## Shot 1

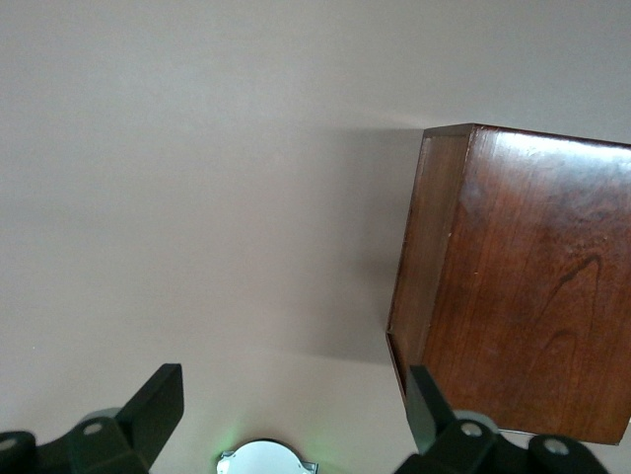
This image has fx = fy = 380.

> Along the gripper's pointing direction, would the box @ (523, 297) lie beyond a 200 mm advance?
Yes
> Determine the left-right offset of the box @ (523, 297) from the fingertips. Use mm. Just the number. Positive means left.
-233
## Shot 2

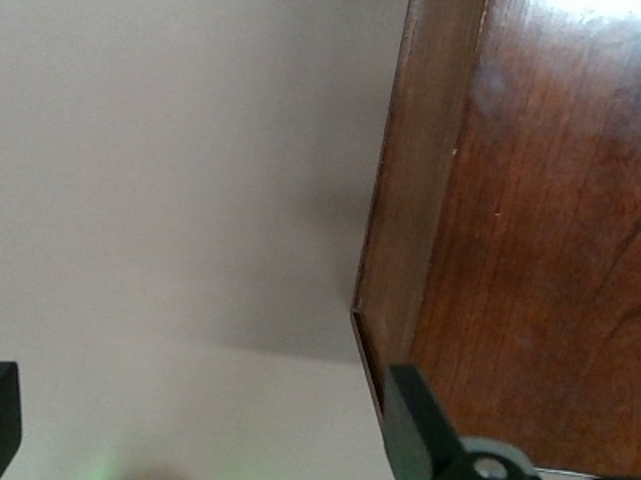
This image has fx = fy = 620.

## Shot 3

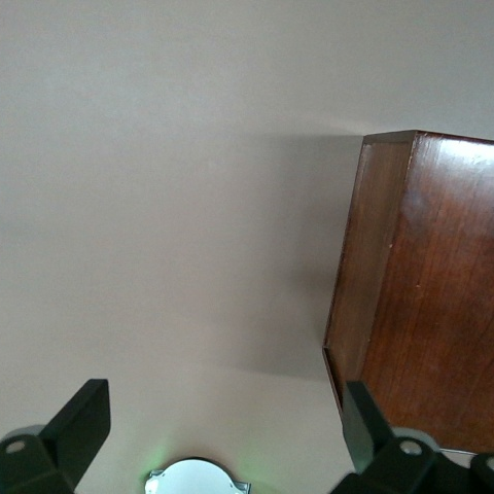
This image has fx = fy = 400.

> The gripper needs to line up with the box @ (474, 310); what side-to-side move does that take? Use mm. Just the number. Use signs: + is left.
-244
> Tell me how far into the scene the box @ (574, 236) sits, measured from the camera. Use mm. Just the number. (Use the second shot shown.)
411
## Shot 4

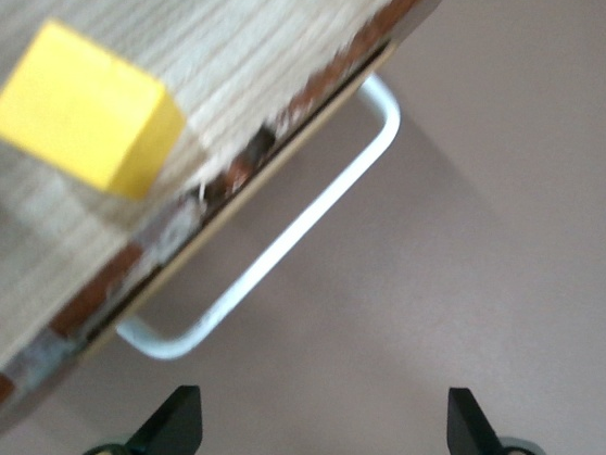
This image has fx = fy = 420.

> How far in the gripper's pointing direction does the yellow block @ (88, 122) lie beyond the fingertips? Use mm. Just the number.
7
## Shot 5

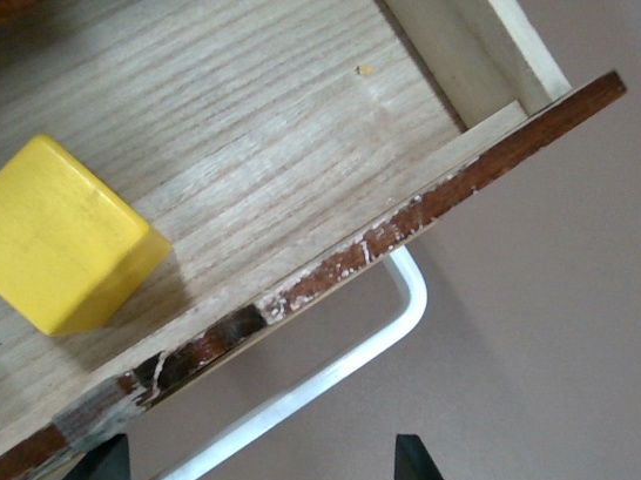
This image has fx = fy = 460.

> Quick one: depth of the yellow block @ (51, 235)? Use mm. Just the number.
148
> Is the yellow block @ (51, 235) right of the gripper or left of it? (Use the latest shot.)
left
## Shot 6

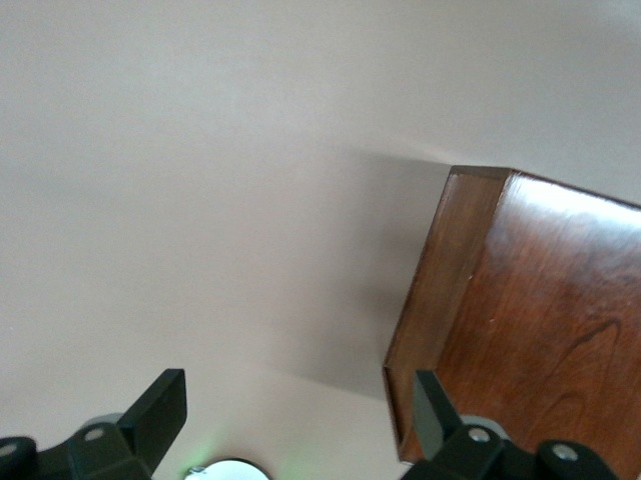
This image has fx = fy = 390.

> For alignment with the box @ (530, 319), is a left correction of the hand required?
No
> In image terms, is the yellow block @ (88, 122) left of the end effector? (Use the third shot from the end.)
Yes
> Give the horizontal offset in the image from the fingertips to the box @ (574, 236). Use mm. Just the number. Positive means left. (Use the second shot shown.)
-231
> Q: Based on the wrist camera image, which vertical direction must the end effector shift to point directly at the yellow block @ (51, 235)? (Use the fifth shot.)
up
